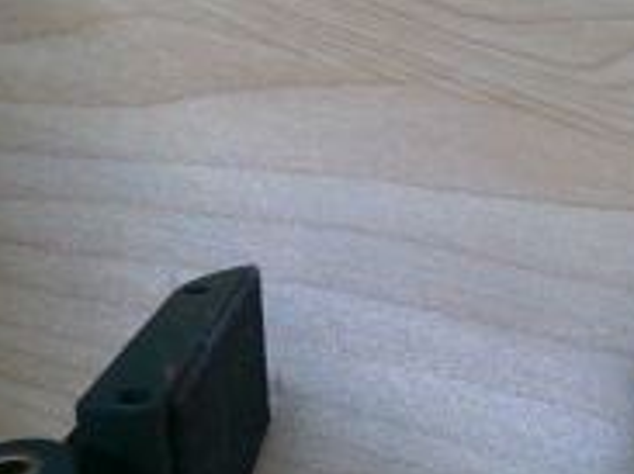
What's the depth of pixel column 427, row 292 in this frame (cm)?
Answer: 11.9
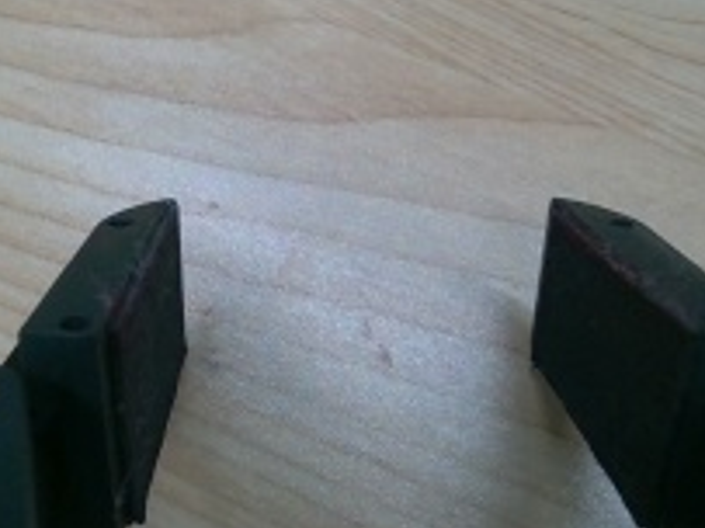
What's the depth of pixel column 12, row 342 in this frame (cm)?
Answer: 11.1
